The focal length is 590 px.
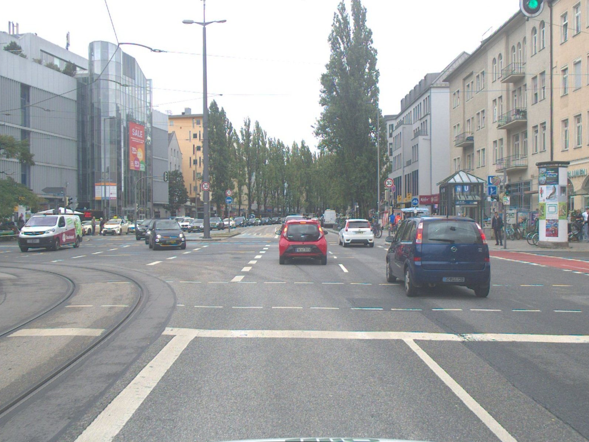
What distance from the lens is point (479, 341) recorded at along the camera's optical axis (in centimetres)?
769

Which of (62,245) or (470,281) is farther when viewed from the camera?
(62,245)

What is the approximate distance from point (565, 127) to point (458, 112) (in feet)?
91.2

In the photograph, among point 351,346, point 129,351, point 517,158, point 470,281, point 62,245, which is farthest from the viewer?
point 517,158

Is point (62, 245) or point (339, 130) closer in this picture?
point (62, 245)

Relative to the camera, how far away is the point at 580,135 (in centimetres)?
4225

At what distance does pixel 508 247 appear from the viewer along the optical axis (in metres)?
30.6

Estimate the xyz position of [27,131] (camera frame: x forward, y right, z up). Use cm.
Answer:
(7528, -3373, 1072)

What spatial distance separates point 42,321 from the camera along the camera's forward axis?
894 centimetres

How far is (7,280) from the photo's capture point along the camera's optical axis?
1558cm

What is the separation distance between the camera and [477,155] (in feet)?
213

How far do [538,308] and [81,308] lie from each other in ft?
26.5

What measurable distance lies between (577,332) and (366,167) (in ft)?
233

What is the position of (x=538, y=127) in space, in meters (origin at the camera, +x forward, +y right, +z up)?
(48.99, 20.23, 7.37)

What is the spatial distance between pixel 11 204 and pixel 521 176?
41.8 meters

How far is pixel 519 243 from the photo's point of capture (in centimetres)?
3276

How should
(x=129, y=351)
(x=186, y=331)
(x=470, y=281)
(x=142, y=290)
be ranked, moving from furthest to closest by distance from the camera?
1. (x=142, y=290)
2. (x=470, y=281)
3. (x=186, y=331)
4. (x=129, y=351)

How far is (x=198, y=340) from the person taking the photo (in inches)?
297

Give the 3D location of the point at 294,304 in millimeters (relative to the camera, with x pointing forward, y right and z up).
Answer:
(10823, 2, -1449)

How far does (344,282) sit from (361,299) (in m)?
3.02

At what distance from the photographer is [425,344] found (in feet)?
24.1

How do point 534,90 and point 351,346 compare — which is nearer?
point 351,346

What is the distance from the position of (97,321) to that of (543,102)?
1835 inches
